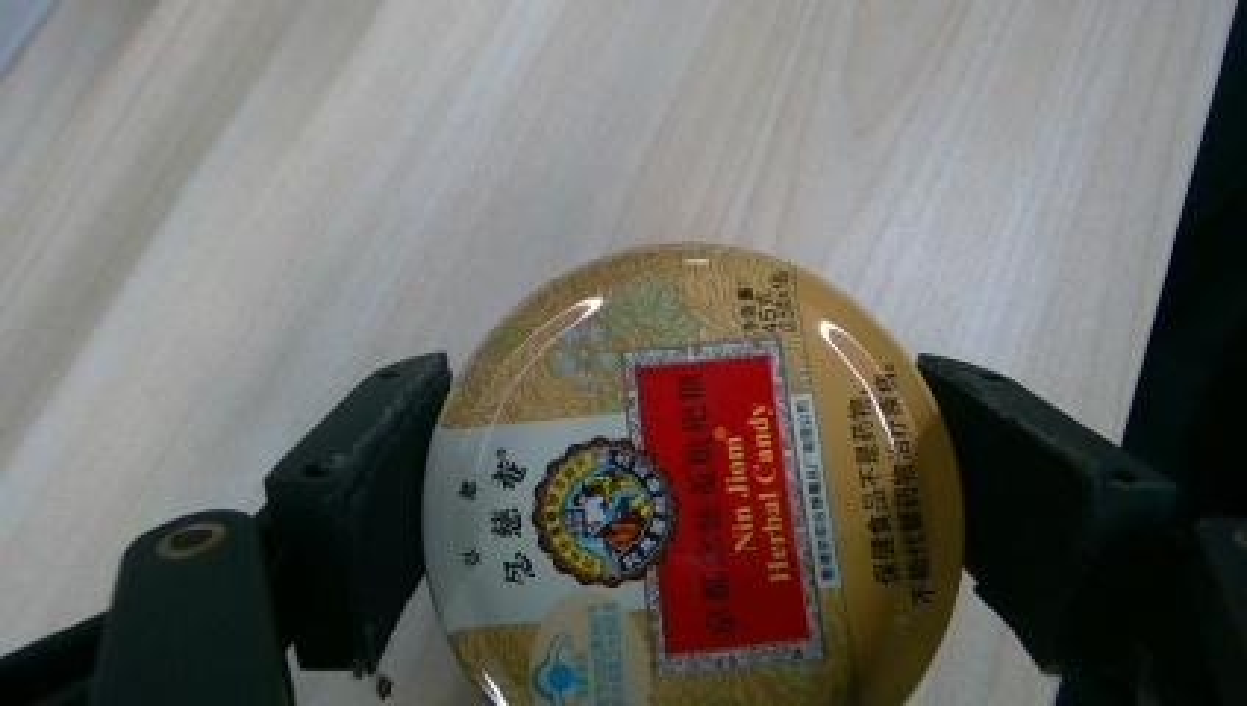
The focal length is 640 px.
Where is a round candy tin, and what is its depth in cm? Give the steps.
Pixel: (695, 492)
Edges: (427, 473), (954, 473)
Apparent size = 954 − 427 = 527 px
Physical size ≈ 6.5 cm
Depth = focal length × physical size ÷ apparent size = 640 × 6.5 ÷ 527 = 7.9 cm
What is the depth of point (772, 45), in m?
0.137
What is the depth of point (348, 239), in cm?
12.6
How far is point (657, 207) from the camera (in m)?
0.129
